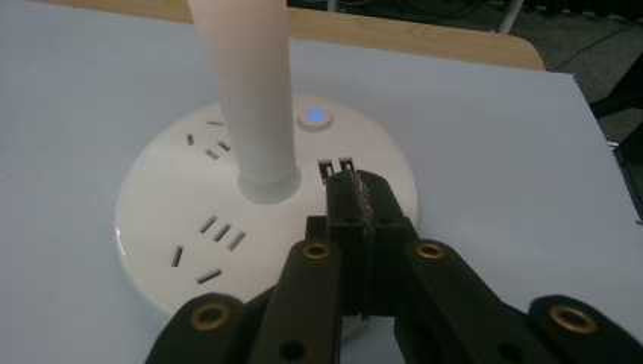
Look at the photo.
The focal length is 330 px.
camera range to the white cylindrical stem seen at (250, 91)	8.8 cm.
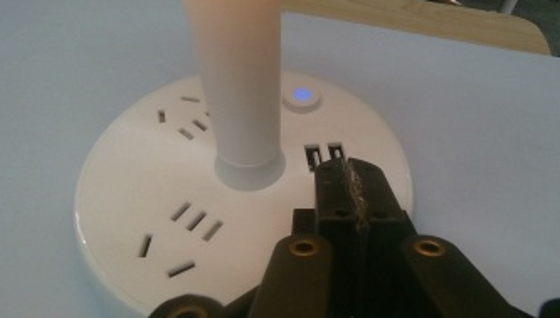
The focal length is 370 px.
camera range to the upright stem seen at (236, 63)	8.9 cm.
